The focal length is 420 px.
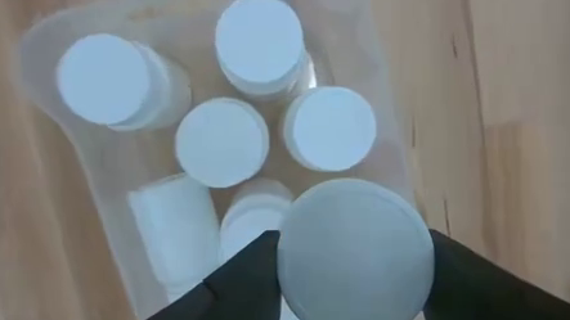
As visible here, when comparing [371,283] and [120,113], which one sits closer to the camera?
[371,283]

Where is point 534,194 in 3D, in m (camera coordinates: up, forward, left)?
(-0.022, 0.258, -0.161)

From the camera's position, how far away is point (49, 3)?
23.9 centimetres

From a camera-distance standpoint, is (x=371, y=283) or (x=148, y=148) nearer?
(x=371, y=283)

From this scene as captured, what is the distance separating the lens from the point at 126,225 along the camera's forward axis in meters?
0.251

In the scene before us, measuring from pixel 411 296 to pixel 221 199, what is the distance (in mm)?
158

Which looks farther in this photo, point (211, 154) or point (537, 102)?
point (537, 102)

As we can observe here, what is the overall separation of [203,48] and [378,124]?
111 millimetres

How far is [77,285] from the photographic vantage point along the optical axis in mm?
254

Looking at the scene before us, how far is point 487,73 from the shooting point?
0.250 metres

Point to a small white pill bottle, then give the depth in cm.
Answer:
(357,260), 9.0 cm

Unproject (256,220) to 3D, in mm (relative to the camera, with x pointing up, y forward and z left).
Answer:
(-26, 179, 12)

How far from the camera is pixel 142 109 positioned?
6.88 inches

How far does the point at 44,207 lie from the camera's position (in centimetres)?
24.9

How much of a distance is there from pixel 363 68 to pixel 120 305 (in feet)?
0.669

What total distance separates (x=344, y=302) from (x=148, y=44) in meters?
0.201

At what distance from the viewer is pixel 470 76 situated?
25.0 cm

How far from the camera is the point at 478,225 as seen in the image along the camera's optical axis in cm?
25.9
